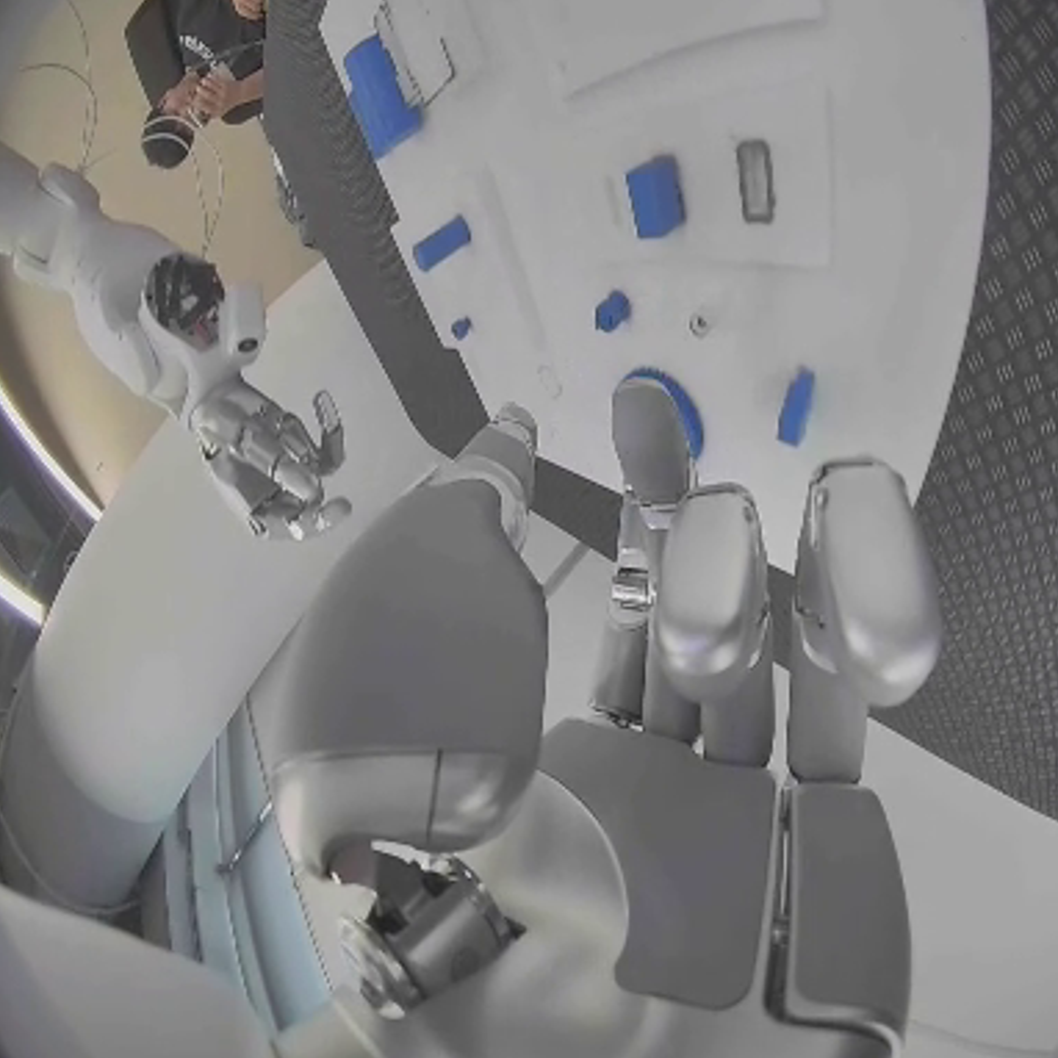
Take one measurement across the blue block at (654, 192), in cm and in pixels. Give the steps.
Actual size ≈ 2.3 cm
Edges: (650, 161), (662, 237)
Size in the image = sqrt((662 - 650)^2 + (237 - 161)^2) = 77 px
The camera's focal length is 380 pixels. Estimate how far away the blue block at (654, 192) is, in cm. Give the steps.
Distance from the camera = focal length * actual size / size in the image = 380 * 2.3 / 77 = 11.4 cm
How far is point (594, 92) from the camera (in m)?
0.117
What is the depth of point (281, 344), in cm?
117.3
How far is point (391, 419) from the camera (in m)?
1.650
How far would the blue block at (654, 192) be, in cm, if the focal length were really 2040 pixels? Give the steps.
Distance from the camera = focal length * actual size / size in the image = 2040 * 2.3 / 77 = 60.9 cm
